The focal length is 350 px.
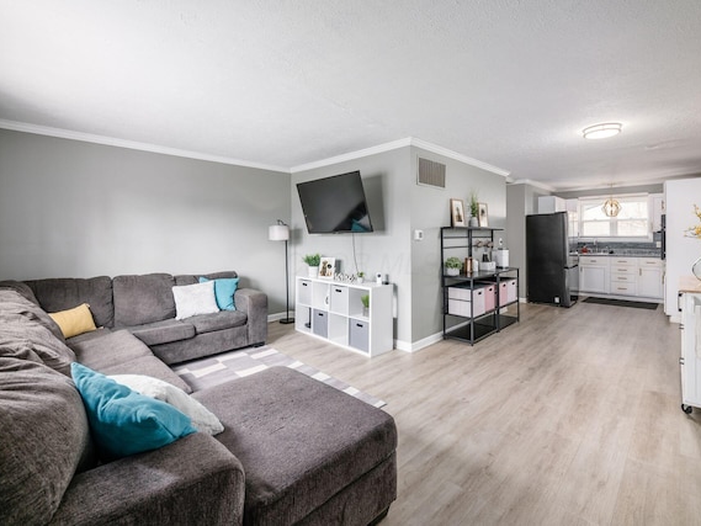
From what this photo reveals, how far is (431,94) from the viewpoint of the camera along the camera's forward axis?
266 centimetres

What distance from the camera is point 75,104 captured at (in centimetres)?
293

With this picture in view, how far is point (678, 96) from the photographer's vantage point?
268 centimetres

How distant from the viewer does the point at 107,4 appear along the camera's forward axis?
169 centimetres

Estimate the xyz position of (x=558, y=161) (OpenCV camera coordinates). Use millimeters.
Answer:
(3068, -1487, 5007)

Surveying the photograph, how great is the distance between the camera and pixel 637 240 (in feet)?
23.1

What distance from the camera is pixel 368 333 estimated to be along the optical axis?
148 inches

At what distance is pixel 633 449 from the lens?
2.08 meters

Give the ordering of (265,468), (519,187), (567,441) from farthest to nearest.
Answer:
(519,187)
(567,441)
(265,468)

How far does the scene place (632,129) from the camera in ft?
11.5

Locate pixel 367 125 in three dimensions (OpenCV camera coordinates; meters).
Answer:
(0.17, -1.35, 3.39)

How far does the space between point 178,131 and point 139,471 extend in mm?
3441

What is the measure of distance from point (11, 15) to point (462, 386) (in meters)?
3.74

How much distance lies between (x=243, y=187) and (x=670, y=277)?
21.3ft

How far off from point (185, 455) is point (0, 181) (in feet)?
12.6

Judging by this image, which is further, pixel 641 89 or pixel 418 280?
pixel 418 280

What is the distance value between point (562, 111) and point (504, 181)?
2844 mm

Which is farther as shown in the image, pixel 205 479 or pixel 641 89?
pixel 641 89

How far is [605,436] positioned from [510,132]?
112 inches

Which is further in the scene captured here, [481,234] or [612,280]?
[612,280]

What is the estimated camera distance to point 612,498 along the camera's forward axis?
170cm

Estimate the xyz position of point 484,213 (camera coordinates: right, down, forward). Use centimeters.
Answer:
(198, -73, 504)

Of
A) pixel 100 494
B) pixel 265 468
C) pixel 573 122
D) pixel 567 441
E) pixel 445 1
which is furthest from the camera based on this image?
pixel 573 122
